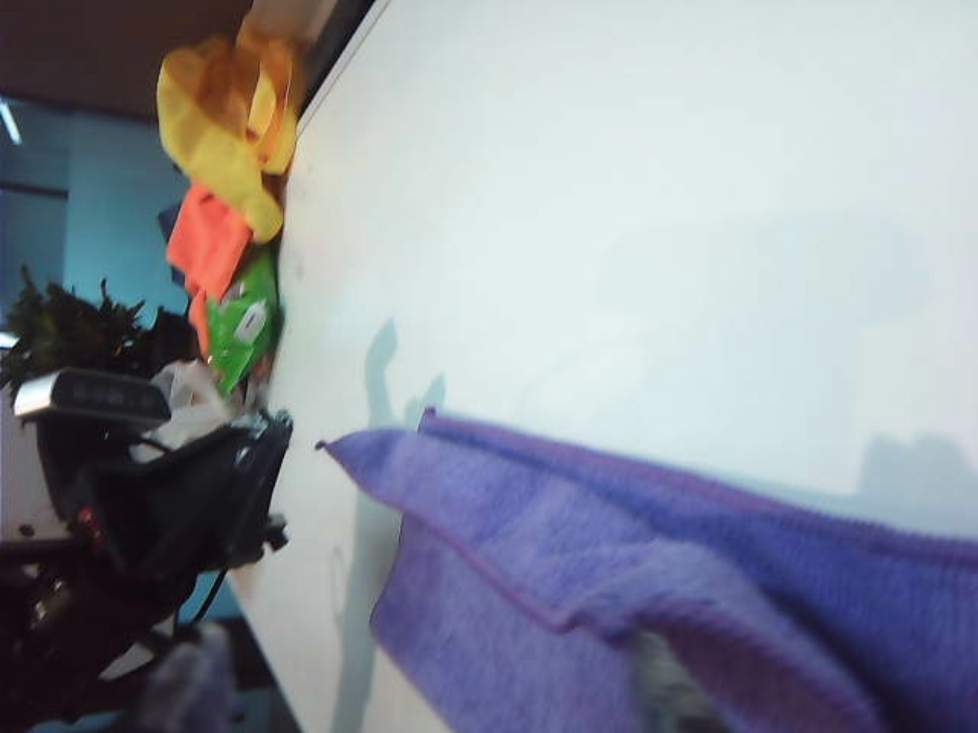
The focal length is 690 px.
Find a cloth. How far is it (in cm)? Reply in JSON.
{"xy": [229, 100], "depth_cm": 77.5}
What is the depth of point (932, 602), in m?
0.13
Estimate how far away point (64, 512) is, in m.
0.31
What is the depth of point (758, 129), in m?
0.18
